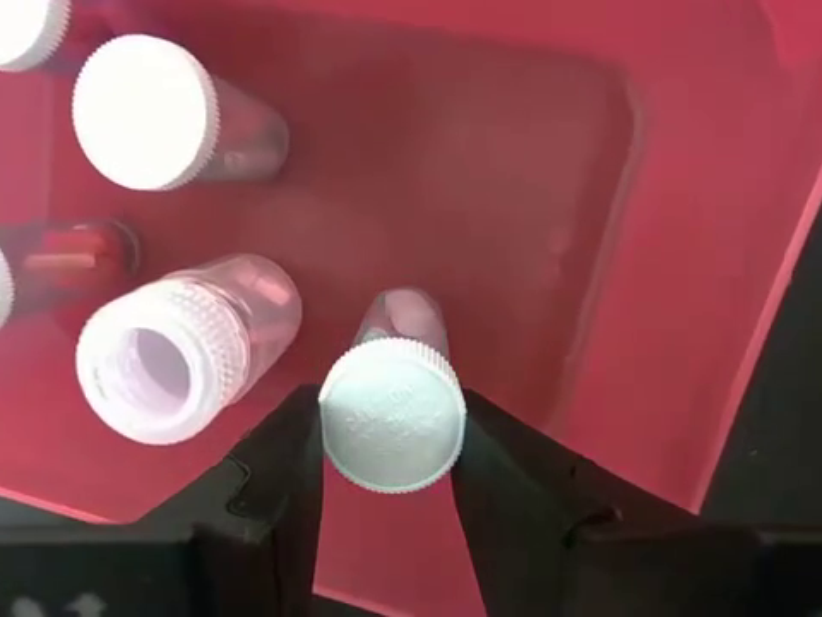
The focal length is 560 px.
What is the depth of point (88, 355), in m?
0.121
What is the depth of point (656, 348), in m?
0.156
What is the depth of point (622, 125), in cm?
14.5
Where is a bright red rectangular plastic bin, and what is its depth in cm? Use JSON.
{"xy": [675, 257], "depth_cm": 15.0}
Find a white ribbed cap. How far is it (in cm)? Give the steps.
Location: (394, 413)
Endpoints: (393, 338), (393, 492)
Apparent size = 492 − 338 = 154 px
Actual size ≈ 2.8 cm
Distance from the camera = focal length × actual size ÷ apparent size = 560 × 2.8 ÷ 154 = 10.2 cm
